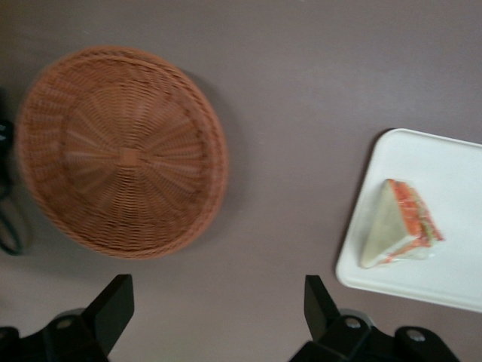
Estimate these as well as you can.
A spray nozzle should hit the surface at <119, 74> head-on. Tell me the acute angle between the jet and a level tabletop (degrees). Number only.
30

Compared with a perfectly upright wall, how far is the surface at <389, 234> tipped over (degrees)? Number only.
2

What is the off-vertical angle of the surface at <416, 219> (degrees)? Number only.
24

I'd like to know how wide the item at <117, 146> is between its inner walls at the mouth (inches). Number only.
11

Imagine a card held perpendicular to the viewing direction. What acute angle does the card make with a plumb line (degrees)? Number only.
75

